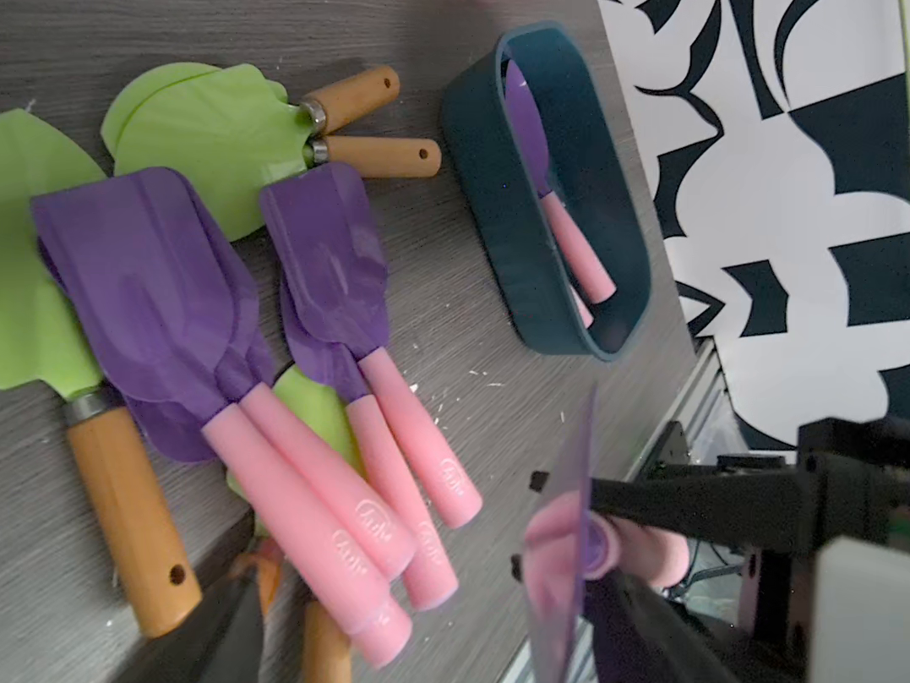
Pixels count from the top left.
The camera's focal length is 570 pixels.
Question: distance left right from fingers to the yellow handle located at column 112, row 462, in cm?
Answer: left: 11

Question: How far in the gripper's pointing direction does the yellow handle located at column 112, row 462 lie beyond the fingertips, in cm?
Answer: 10

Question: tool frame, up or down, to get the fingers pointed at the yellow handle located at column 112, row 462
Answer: down

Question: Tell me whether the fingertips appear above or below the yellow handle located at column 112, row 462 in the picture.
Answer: below

